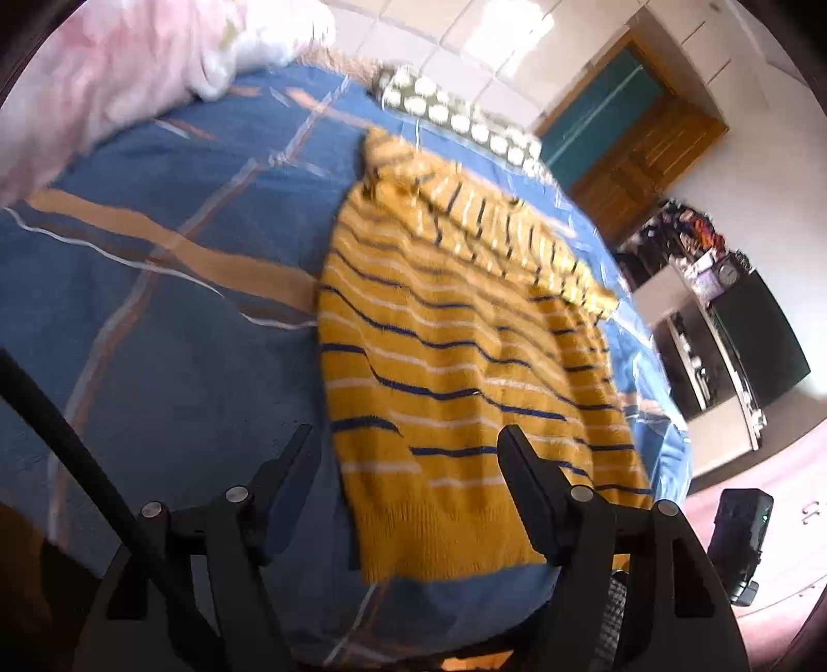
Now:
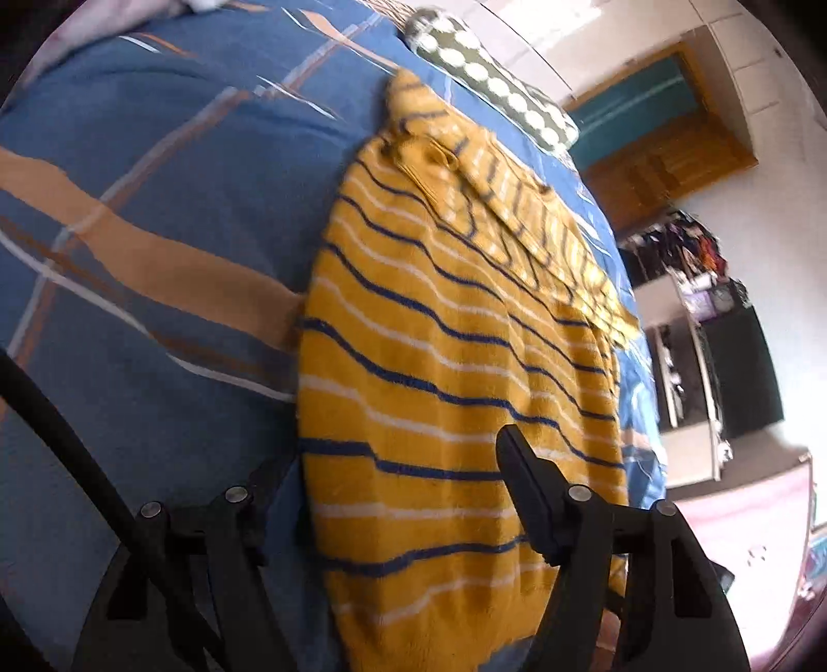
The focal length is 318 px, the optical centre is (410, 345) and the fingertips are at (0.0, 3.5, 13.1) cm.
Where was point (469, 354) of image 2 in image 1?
[443, 316]
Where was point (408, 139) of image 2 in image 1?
[380, 181]
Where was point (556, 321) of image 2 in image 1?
[529, 300]
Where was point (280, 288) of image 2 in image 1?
[306, 278]
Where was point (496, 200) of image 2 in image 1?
[454, 213]
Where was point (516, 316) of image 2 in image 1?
[485, 295]
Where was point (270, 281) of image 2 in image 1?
[299, 272]
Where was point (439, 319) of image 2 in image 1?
[417, 295]
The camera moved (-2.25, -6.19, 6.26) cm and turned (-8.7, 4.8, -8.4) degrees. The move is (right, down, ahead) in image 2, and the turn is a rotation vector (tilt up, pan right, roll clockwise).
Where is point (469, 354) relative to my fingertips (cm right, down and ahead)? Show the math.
Match in image 1: (443, 316)
Lens distortion: small
Without the rotation = (443, 316) rotated by (8.7, -4.8, 8.4) degrees = (424, 270)
Parallax in y = 270 - 354 = -84 px
Pixels from centre = 270 - 345 = -75 px
Depth = (focal length · move down - pixels from centre · move ahead) / parallax = (318 · (-6.19) - (-75) · 6.26) / (-84) = (-1968.42 - (-469.5)) / (-84) = -1498.92 / (-84) = 17.8 cm
Right of the camera = (x - centre x) · depth / focal length = (469 - 410) · 17.8 / 318 = 3.3 cm
Down from the camera = (y - centre y) · depth / focal length = (354 - 345) · 17.8 / 318 = 0.5 cm
From the fingertips = (right, down, depth) - fingertips = (3.3, 0.5, 17.8) - (0.0, 3.5, 13.1) = (3.3, -3.0, 4.7) cm
Between the fingers? no
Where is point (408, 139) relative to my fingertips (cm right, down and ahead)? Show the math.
Match in image 1: (380, 181)
Lens distortion: too large to triangulate
Depth by eye ≈ 20.1 cm
Right of the camera ≈ -0.1 cm
Down from the camera ≈ -15.4 cm
From the fingertips = (right, down, depth) - fingertips = (-0.1, -15.4, 20.1) - (0.0, 3.5, 13.1) = (-0.1, -18.9, 7.0) cm
Between the fingers? no
